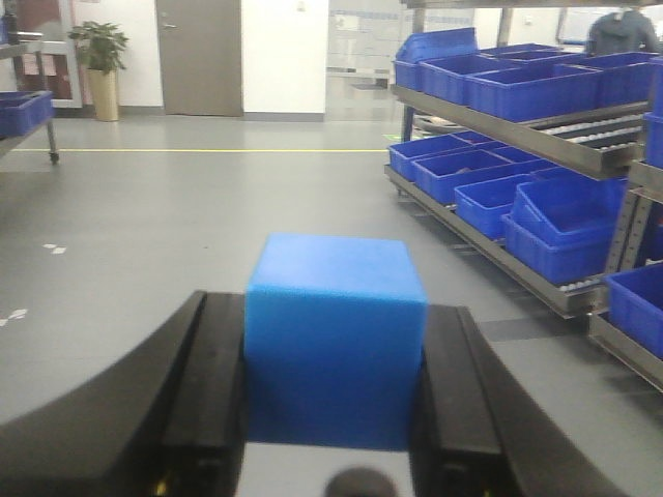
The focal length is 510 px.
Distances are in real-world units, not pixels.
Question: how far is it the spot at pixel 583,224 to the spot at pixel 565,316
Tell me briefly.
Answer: Straight line: 1.5 ft.

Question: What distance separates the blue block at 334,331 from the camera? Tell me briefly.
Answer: The camera is 0.3 ft from the blue block at 334,331.

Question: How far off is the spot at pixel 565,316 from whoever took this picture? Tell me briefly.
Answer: About 6.0 ft from the camera.

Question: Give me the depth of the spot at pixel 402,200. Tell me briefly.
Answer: Around 11.0 ft.

